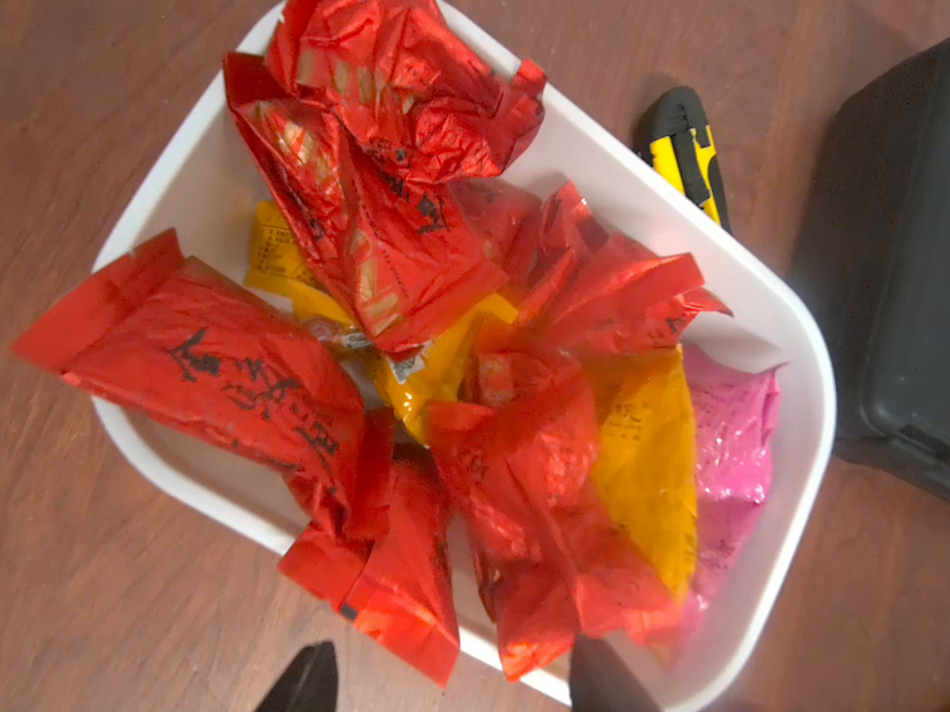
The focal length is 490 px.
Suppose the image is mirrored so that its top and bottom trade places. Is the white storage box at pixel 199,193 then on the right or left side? Left.
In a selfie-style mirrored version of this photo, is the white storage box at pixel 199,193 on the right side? Yes.
